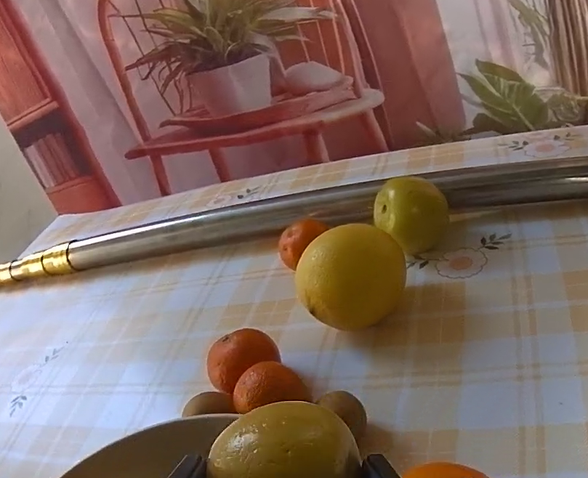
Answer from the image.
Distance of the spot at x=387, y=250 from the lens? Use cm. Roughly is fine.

28 centimetres

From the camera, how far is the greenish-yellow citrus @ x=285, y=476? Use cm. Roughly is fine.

11 centimetres

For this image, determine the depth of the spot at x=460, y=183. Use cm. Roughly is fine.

34 centimetres

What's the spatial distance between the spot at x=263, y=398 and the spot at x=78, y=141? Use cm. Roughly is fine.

87 centimetres

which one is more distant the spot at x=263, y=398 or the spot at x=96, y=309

The spot at x=96, y=309

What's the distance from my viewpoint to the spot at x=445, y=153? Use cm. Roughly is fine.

45 centimetres

